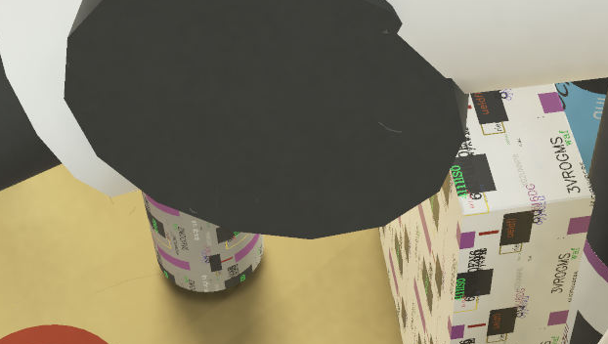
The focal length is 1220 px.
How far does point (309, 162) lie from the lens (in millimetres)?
300

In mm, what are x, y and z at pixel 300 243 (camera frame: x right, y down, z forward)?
(-2, 47, 794)

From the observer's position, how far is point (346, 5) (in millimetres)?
257

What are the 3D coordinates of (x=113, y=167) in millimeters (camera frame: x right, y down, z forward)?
(-49, -1, 313)

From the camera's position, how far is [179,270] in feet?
2.47

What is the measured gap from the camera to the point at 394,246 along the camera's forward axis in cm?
72.3

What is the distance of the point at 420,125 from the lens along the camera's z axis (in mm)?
283

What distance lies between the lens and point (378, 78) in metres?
0.27

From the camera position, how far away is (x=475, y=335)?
556 mm

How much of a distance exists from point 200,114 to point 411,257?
377mm

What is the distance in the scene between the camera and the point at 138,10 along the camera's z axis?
26.8 centimetres

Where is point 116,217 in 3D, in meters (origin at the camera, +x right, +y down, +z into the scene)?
(-0.124, 0.030, 0.814)

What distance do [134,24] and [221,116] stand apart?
3.3cm

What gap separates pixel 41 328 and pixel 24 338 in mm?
11

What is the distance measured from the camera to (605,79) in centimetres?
70.2
